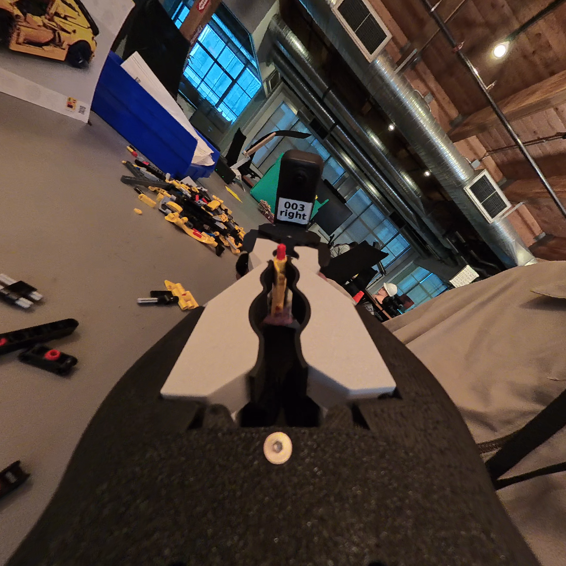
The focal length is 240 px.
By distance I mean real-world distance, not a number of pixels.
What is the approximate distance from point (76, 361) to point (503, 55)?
4130 millimetres

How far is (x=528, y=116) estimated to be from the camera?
246.8 cm

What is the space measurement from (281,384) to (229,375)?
0.192 metres

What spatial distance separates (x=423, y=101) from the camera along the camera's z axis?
10.052 ft

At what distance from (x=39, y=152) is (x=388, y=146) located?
5574mm

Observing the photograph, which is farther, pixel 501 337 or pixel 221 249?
pixel 221 249

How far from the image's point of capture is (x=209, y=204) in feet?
1.461

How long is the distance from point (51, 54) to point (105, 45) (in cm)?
9.0

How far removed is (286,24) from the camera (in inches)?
171.09

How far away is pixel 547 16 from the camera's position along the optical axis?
2034 mm

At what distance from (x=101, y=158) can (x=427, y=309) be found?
548 mm

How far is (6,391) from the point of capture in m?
0.112

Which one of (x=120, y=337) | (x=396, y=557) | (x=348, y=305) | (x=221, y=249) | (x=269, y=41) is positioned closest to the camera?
(x=396, y=557)

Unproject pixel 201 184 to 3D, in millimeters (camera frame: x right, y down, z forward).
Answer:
(-244, -294, 707)

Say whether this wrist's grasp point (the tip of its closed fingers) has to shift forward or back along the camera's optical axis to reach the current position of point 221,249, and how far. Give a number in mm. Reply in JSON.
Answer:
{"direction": "forward", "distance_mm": 265}

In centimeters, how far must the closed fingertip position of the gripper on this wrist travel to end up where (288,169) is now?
14.1

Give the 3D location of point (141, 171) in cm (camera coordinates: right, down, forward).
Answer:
(-24.7, -19.5, 41.5)

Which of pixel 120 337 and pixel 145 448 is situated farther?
pixel 120 337

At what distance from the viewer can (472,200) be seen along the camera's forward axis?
10.806 feet

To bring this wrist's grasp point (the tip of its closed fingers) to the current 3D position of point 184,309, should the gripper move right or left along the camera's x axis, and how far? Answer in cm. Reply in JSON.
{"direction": "left", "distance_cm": 10.1}

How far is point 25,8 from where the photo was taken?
261mm

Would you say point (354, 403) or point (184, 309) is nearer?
point (354, 403)

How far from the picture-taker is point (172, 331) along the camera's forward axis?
0.084 metres

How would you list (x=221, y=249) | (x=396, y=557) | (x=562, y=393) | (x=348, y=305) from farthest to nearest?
(x=221, y=249)
(x=562, y=393)
(x=348, y=305)
(x=396, y=557)

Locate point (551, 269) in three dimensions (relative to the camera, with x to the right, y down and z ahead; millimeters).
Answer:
(332, -17, 294)

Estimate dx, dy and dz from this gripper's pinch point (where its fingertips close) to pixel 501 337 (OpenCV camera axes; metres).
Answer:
(0.246, 0.075, 0.115)

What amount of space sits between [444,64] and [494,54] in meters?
0.727
